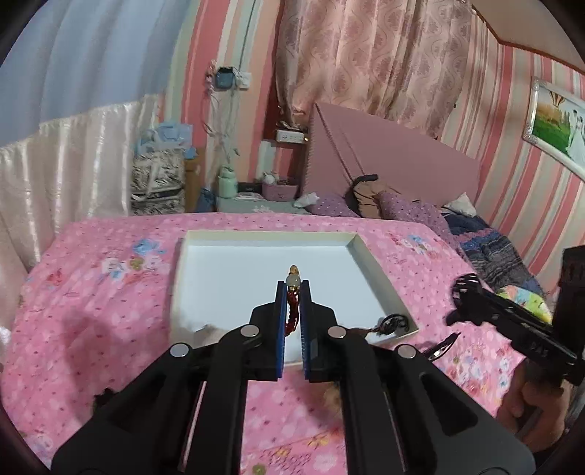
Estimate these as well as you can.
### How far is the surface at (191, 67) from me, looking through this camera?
78.0 centimetres.

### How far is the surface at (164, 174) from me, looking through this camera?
67.4 centimetres.

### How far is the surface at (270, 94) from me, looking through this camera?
97.6 centimetres.

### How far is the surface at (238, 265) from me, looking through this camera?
35.4 centimetres.

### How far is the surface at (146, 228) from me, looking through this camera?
36.5 centimetres.

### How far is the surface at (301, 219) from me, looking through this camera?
49.3 centimetres.

